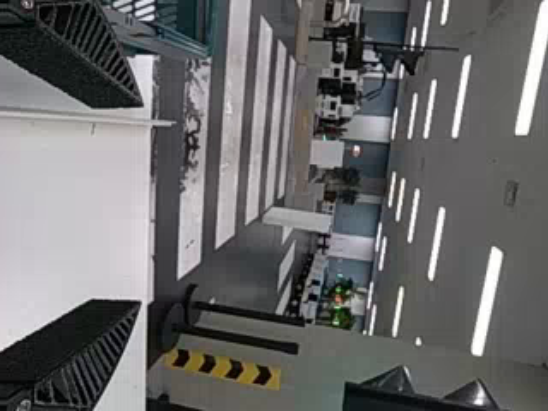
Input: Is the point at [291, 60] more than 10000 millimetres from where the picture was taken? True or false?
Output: false
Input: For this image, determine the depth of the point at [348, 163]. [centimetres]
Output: 1430.2
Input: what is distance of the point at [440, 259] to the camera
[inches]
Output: 232.3
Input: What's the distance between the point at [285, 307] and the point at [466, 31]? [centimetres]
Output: 651.2
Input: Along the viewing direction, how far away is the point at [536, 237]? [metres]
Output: 3.098
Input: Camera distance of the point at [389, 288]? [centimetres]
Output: 1023.7
